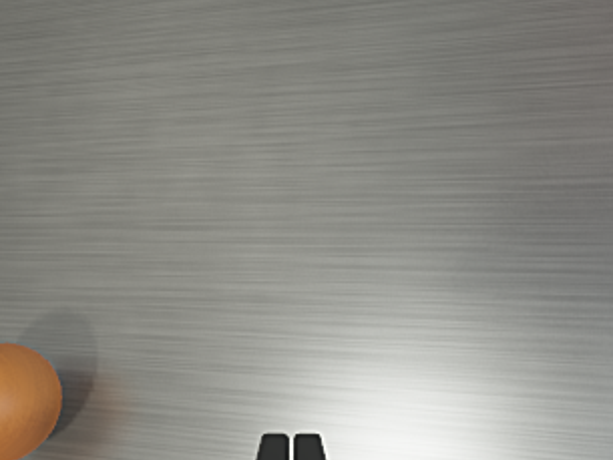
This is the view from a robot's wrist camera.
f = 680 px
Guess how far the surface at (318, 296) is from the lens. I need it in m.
0.252 metres.
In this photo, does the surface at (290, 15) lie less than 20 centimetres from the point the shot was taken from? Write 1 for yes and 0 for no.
0
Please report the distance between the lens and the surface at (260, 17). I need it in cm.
30.5 centimetres.
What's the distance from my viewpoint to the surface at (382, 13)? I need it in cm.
28.6 centimetres.
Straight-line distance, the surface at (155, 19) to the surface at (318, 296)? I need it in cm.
16.4 centimetres.
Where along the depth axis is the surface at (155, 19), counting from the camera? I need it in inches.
12.7 inches.
